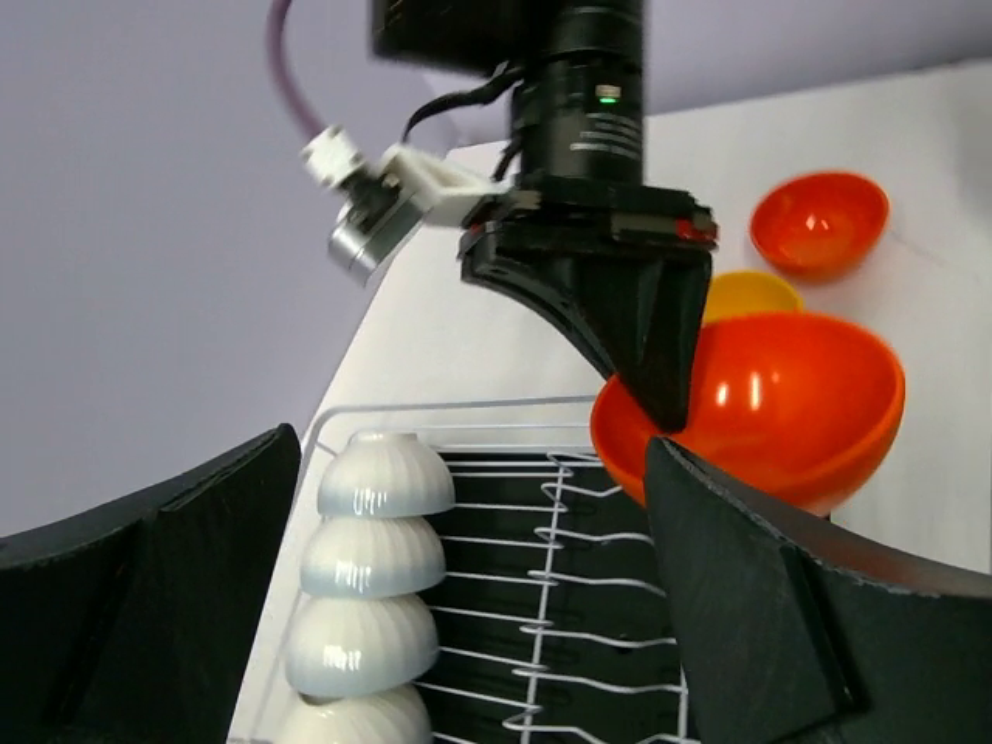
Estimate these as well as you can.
Which way, and how far, should the hand shift sideways to be centered on the held bowl at <760, 403>? Give it in cm. 12.1 centimeters right
If the hand keeps moving straight where it points, how far until the fingertips are level with the held bowl at <760, 403>? Give it in cm. 7.8 centimeters
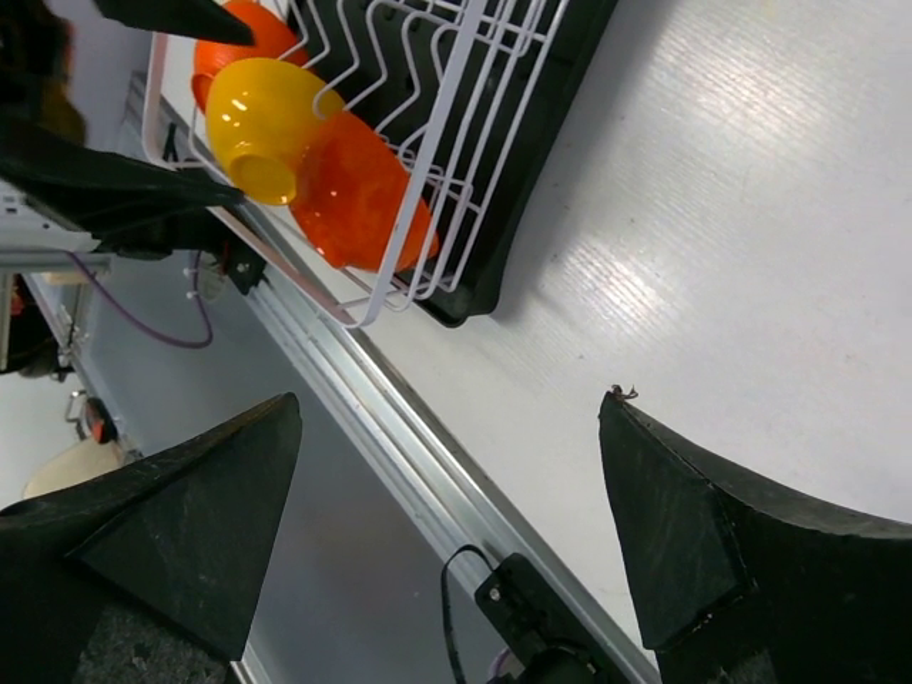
Which way, and how far, should the hand shift sideways to be centered on the metal rail at <371, 415>? Give it in cm. 9.1 centimeters left
If the hand keeps moving straight where it points, how far until the fingertips are level with the yellow-orange bowl at <264, 114>? Give it in cm. 26.7 centimeters
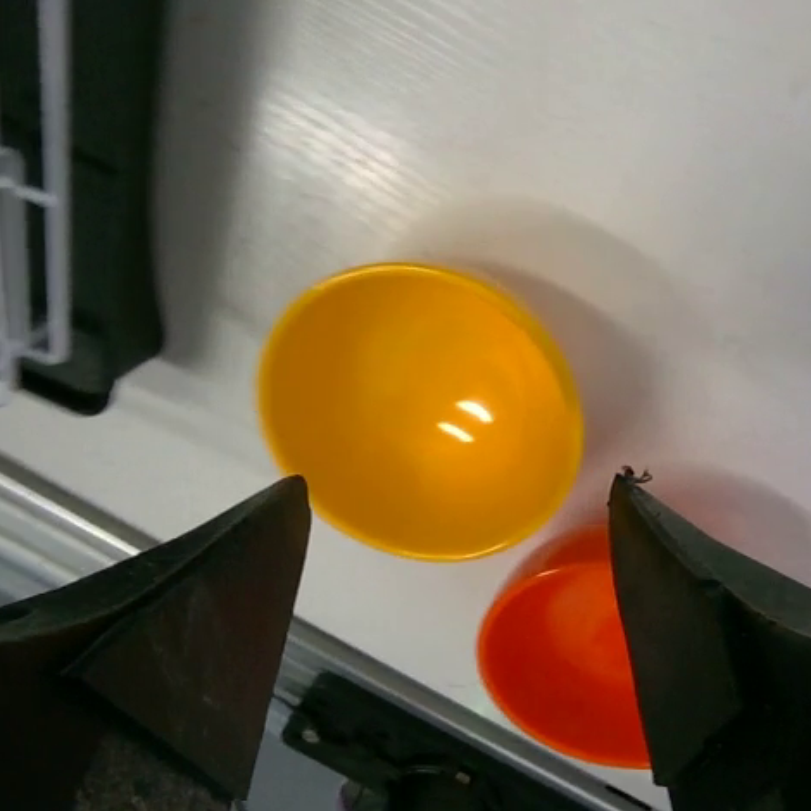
Which way, and how far, should the hand shift sideways to be centered on the yellow bowl at <420, 411>? Give it in cm. 1.9 centimeters left
If the hand keeps moving straight where it points, how far until the fingertips are level with the loose red bowl at <561, 665>? Give it in cm. 2.3 centimeters
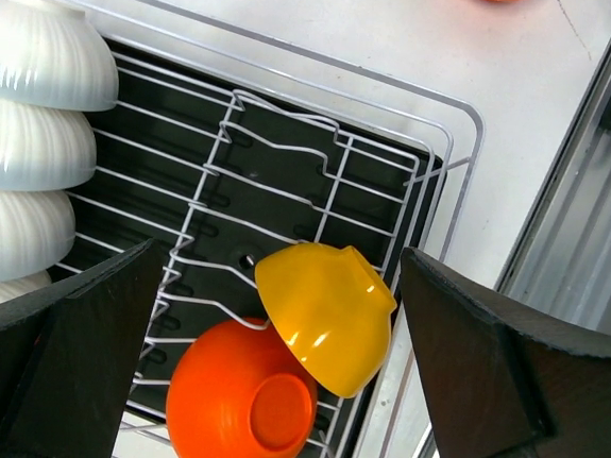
Which way, and how far, should the hand shift sideways to be centered on the white bowls at <21, 49>? Give it in cm. 17.6 centimeters left
If the hand keeps moving straight where it points, how far until the fingertips are level with the white bowls at <21, 49>? Give it in cm. 16.7 centimeters
